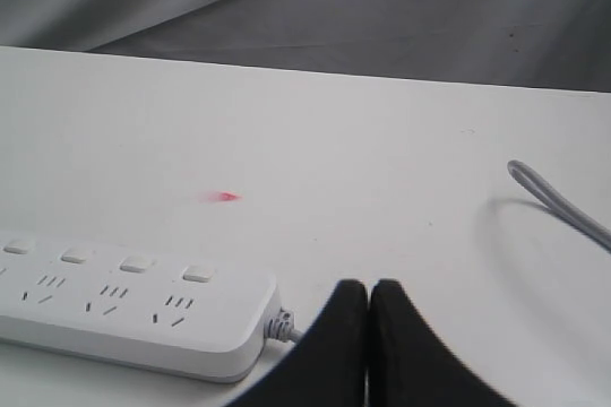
### To set a sponge in the same half of the image as the switch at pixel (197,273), should the robot put it in the right or left half?
A: right
B: left
B: left

### To make more packing room between the gripper and the switch, which direction should the switch be pushed, as seen from the camera, right or left?
A: right
B: left
B: left

